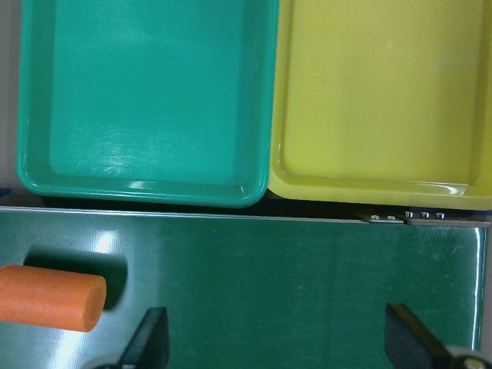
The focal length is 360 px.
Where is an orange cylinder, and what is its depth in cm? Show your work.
Pixel: (38, 296)
Endpoints: (47, 326), (54, 270)
Apparent size = sqrt((54 - 47)**2 + (326 - 270)**2) = 56 px
True size ~ 4.4 cm
Distance from the camera = focal length * true size / apparent size = 360 * 4.4 / 56 = 28.3 cm
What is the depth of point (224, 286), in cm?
31.9
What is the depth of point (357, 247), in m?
0.317
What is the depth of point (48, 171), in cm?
37.2
